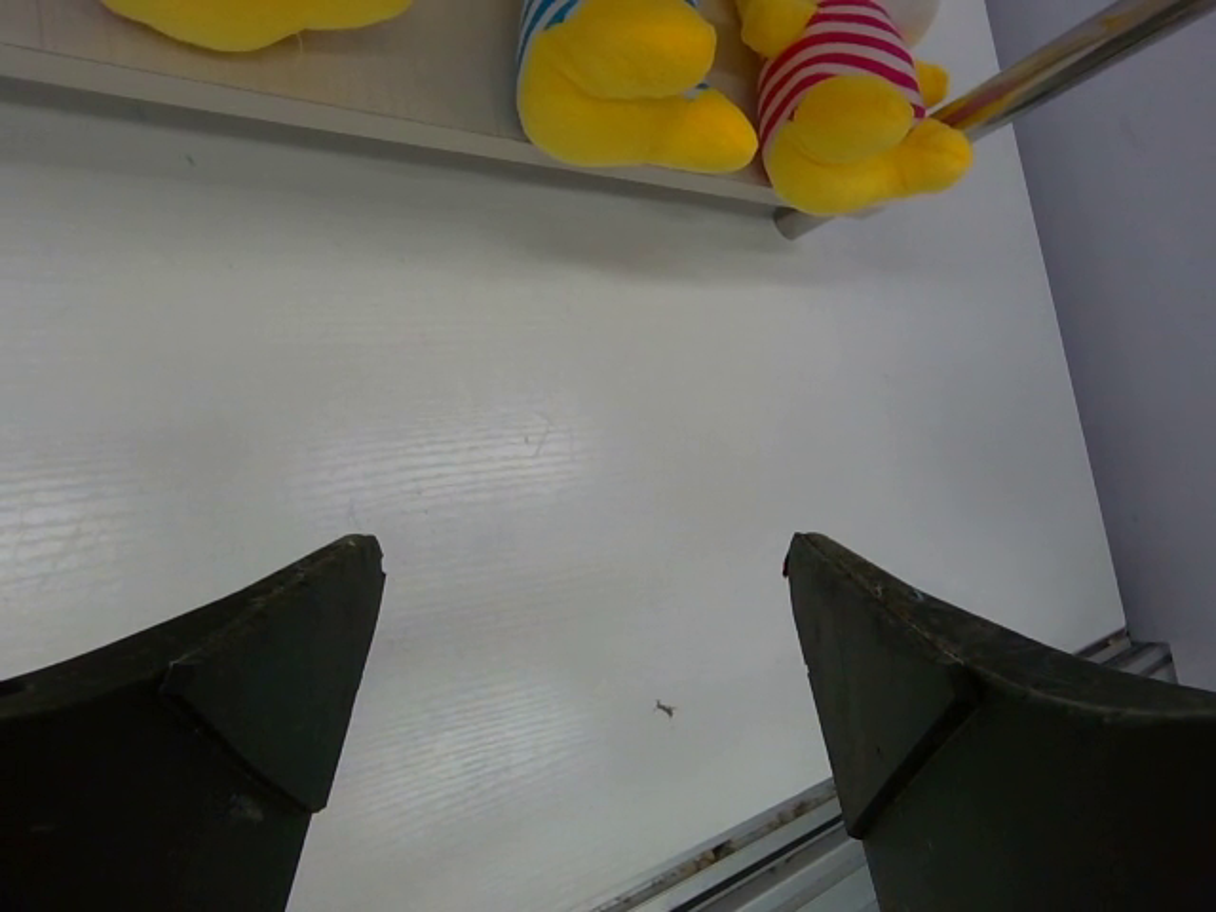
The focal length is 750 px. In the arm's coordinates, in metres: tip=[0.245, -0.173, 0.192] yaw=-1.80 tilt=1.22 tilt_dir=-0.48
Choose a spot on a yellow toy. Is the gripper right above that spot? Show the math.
Yellow toy: pixel (614, 94)
Going straight down, the gripper lands at: (347, 603)
Error right in the image ~ 0.049 m
Error up in the image ~ 0.175 m
Image right, in the arm's axes = (cos(yaw), sin(yaw)) = (cos(-1.80), sin(-1.80)) = (-0.227, -0.974)
Image up, in the arm's axes = (-sin(yaw), cos(yaw)) = (0.974, -0.227)
Move = error right * image right + error up * image up = 0.049 * (-0.227, -0.974) + 0.175 * (0.974, -0.227) = (0.159, -0.087) m
New position = tip + move = (0.245, -0.173) + (0.159, -0.087) = (0.404, -0.260) m
Length of the move = sqrt(0.159**2 + (-0.087)**2) = 0.181 m
Lined up (within 0.02 m)? 0.181 >= 0.02, so no
